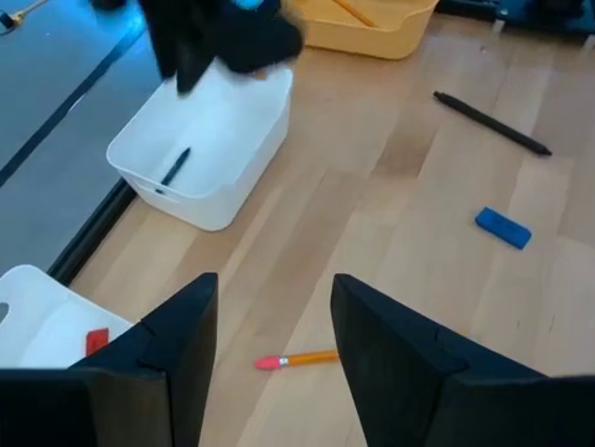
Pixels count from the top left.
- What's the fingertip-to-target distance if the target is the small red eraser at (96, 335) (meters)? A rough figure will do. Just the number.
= 0.34
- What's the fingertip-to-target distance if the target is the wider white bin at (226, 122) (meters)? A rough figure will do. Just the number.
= 0.44
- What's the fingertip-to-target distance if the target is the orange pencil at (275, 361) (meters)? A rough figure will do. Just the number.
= 0.28
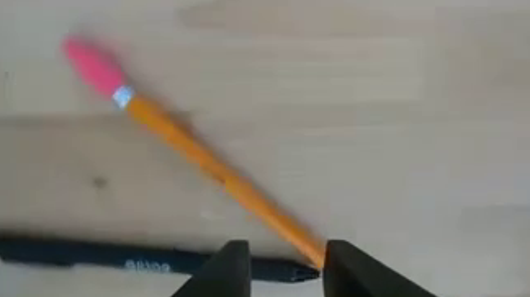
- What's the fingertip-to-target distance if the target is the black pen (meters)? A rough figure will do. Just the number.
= 0.14
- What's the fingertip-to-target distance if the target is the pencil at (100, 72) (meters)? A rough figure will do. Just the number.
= 0.11
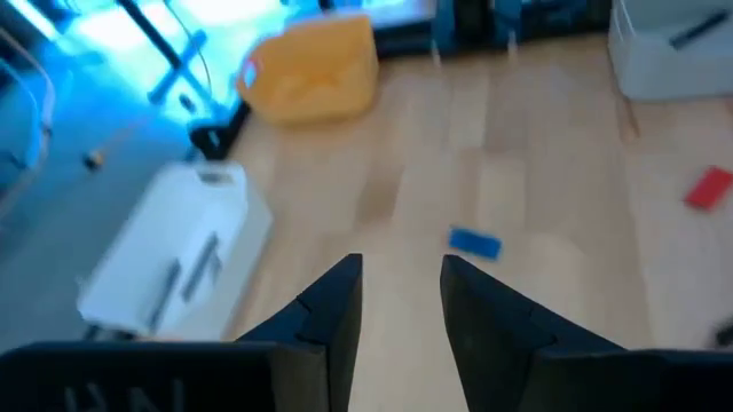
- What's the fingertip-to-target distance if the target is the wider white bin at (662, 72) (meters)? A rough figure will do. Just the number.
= 0.42
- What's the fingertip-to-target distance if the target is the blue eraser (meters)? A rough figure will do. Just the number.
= 0.28
